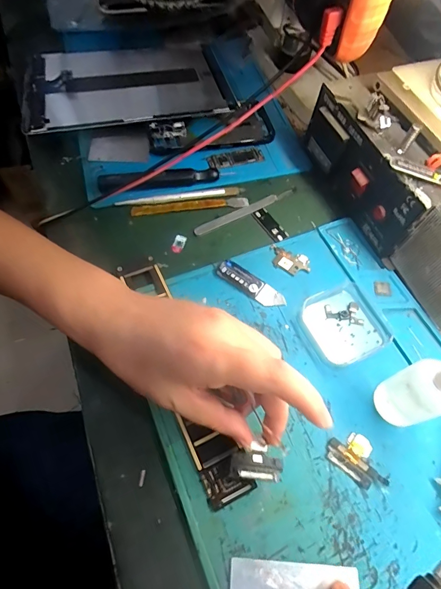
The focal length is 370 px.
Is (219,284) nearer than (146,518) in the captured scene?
No

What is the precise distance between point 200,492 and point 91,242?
0.232m

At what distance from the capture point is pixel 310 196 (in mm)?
393

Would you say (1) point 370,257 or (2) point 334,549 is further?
(1) point 370,257

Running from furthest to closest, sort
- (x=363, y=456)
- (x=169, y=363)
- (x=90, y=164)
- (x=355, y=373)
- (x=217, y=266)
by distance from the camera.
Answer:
1. (x=90, y=164)
2. (x=217, y=266)
3. (x=355, y=373)
4. (x=363, y=456)
5. (x=169, y=363)

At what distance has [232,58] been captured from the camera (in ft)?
1.561

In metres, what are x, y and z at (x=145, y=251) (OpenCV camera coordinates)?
(-0.070, -0.040, 0.342)

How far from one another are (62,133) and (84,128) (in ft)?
0.082

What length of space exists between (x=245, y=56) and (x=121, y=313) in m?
0.414

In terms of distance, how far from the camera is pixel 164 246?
1.144 ft

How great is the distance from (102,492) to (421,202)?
1.034 feet

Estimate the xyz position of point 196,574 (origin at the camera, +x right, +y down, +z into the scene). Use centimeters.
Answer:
(-1.5, 17.7, 24.7)

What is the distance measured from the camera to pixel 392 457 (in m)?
0.284

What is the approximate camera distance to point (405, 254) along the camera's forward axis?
1.078 ft

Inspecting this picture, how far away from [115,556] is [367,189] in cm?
34.4

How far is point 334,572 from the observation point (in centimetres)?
24.7

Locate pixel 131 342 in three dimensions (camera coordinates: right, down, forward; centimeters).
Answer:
(-5.4, 2.9, 22.6)

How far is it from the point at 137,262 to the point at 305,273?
0.510 feet

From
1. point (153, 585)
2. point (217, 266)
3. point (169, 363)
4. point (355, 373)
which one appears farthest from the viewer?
point (217, 266)

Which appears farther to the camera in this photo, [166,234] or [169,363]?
[166,234]

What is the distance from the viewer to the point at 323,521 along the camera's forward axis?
0.855ft

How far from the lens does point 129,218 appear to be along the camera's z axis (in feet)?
1.190

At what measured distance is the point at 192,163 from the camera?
40.9cm
